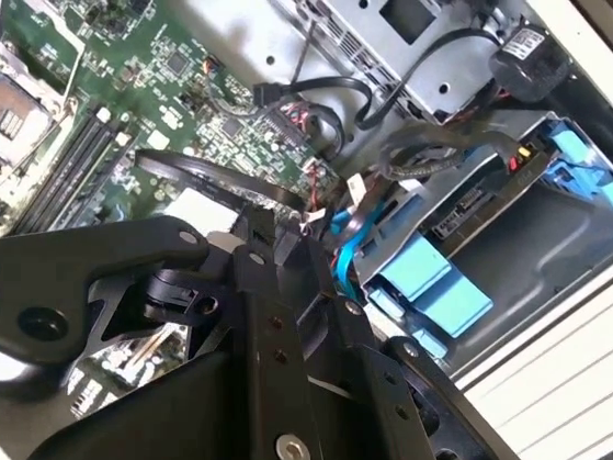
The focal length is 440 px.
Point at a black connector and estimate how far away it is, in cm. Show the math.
Location: (268, 93)
Opposite edges: (253, 95), (284, 95)
Apparent span = 284 - 253 = 31 px
True span ≈ 2.1 cm
Distance = focal length · true span / apparent span = 440 · 2.1 / 31 = 29.8 cm
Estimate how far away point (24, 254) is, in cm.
7.8
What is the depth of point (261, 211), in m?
0.142
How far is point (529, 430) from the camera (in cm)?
41.5
